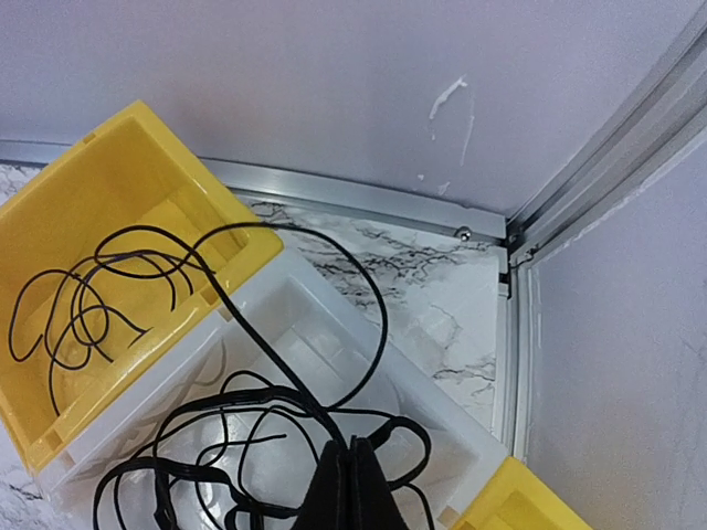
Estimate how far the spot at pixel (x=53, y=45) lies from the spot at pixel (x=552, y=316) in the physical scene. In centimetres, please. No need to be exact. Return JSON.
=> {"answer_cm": 40}
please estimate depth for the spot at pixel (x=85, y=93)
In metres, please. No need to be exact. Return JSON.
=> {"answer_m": 0.20}
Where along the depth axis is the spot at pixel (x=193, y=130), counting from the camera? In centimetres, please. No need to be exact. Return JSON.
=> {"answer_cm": 24}
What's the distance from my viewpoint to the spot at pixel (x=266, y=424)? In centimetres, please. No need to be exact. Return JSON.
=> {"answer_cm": 19}
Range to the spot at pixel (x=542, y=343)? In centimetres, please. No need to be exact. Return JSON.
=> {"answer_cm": 27}
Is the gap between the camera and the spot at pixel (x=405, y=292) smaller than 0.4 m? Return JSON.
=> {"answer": true}
